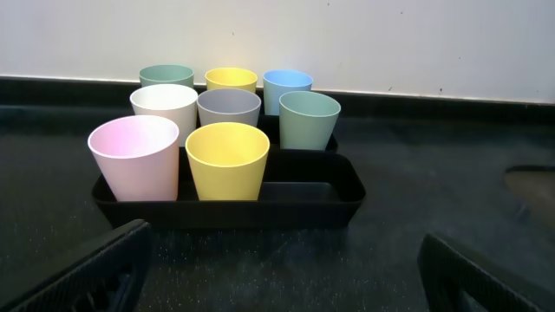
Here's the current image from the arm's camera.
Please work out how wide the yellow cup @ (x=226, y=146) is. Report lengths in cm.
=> 6.8 cm
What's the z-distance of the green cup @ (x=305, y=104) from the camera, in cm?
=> 40.4 cm
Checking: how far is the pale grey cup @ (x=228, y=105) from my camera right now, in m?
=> 0.386 m
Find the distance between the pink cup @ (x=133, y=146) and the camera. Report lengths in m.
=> 0.290 m
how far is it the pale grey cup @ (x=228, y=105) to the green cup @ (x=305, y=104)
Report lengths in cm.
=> 10.9 cm
